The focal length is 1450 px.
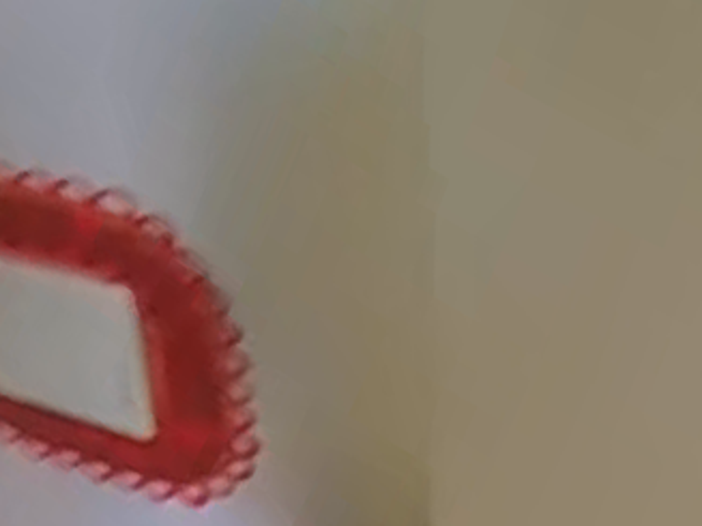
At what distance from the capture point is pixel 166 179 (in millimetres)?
529

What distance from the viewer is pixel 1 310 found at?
593 mm

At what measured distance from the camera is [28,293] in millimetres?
585

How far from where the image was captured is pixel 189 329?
56.6cm

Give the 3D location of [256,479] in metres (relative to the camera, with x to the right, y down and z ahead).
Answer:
(-0.040, 0.091, 0.615)

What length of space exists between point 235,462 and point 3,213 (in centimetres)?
14.3

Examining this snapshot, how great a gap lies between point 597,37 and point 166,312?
19.2cm

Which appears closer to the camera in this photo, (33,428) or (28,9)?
(28,9)

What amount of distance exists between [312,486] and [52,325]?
0.409ft

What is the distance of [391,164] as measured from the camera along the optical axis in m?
0.530

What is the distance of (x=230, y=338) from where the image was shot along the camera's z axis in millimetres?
563

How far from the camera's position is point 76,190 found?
534mm

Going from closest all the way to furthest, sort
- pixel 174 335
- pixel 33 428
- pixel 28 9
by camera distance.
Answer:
pixel 28 9, pixel 174 335, pixel 33 428

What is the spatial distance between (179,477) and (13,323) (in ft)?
0.330

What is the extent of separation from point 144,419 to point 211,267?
0.310 ft

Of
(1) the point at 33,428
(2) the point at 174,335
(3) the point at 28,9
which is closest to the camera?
(3) the point at 28,9

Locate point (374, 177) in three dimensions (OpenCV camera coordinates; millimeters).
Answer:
(9, -31, 531)

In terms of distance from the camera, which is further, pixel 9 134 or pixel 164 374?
pixel 164 374

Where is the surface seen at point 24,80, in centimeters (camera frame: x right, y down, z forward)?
(-11.9, -6.6, 52.3)

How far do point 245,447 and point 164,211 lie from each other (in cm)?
12.1

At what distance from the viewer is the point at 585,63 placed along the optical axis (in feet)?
1.716

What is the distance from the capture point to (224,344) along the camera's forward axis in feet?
1.854
